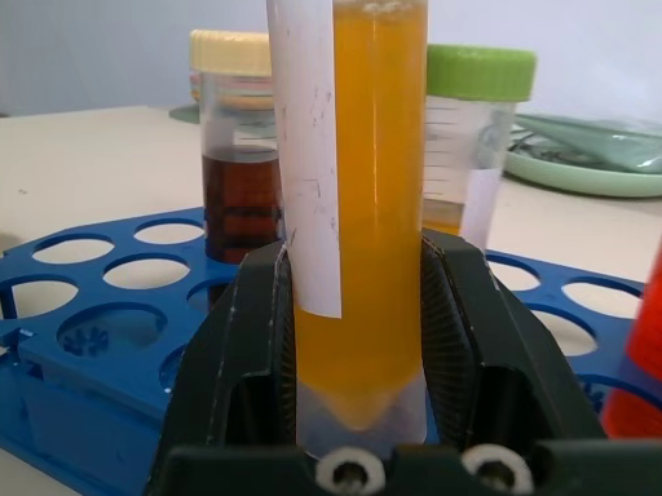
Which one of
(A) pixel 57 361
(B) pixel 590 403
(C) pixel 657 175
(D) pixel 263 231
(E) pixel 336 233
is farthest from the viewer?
(C) pixel 657 175

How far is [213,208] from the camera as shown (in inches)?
6.91

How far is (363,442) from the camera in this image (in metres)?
0.105

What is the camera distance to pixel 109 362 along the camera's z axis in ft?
0.390

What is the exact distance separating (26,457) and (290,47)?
0.137 meters

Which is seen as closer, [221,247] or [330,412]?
[330,412]

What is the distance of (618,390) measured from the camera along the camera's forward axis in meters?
0.137

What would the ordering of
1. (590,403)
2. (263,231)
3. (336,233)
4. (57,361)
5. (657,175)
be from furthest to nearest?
(657,175), (263,231), (57,361), (336,233), (590,403)

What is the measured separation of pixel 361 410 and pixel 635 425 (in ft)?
0.257

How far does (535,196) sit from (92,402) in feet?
1.315

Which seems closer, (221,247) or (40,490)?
(40,490)

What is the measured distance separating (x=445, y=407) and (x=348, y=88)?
53mm

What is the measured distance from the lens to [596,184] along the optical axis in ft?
1.430

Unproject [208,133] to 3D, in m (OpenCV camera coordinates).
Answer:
(-0.040, -0.038, 0.167)

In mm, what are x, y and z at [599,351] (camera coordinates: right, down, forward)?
(75, 29, 147)

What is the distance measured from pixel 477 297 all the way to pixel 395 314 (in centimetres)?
2.1

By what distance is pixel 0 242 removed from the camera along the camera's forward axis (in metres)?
0.282

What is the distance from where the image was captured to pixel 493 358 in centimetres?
6.6

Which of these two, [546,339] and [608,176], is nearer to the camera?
[546,339]

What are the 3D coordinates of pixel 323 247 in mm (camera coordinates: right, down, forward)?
(-1, 0, 91)

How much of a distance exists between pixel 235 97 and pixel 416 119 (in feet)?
0.272

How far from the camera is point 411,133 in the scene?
9.1 centimetres

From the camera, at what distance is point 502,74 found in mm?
118
